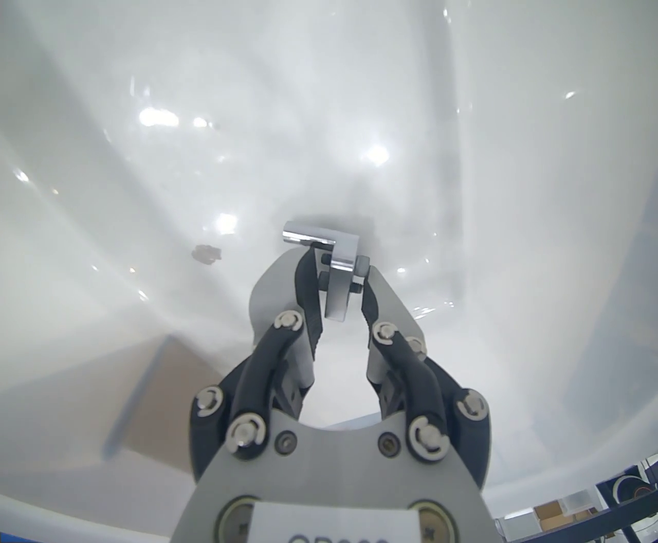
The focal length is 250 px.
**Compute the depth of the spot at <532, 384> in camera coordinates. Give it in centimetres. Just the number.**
25.4

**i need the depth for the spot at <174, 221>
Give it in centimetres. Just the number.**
10.4

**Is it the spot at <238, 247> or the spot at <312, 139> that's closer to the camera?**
spot at <312, 139>

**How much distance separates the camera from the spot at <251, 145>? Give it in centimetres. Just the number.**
9.0

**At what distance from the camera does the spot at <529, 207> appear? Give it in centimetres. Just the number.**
11.8

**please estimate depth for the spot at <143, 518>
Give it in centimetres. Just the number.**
9.8

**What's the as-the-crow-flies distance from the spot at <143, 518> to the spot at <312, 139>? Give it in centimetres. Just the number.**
17.6

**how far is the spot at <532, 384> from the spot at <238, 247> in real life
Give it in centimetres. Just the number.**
32.9

